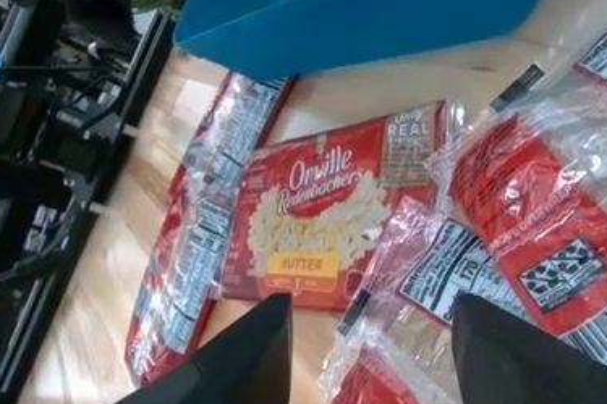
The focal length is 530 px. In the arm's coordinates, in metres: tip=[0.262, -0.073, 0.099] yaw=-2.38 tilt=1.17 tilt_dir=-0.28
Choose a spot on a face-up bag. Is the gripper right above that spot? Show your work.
Face-up bag: at (311, 225)
Spot straight below the gripper: (574, 385)
Gap right in the picture ≈ -0.114 m
Gap up in the picture ≈ 0.108 m
Picture right, in the arm's axes = (cos(yaw), sin(yaw)) = (cos(-2.38), sin(-2.38)) = (-0.724, -0.690)
Picture up, in the arm's axes = (-sin(yaw), cos(yaw)) = (0.690, -0.724)
Move = gap right * picture right + gap up * picture up = -0.114 * (-0.724, -0.690) + 0.108 * (0.690, -0.724) = (0.157, 0.000) m
New position = tip + move = (0.262, -0.073) + (0.157, 0.000) = (0.419, -0.073) m
Distance to move = sqrt(0.157^2 + 0.000^2) = 0.157 m
Lined up (within 0.02 m)? 0.157 >= 0.02, so no
